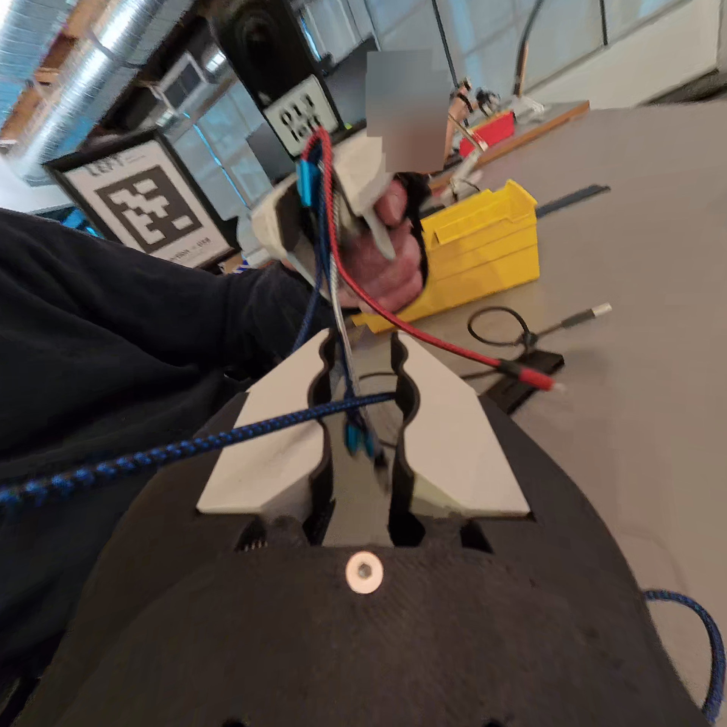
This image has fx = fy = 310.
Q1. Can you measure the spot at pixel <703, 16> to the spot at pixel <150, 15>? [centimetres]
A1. Around 525.1 cm, point to point.

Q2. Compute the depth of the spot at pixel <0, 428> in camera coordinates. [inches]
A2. It's about 10.0 in away.

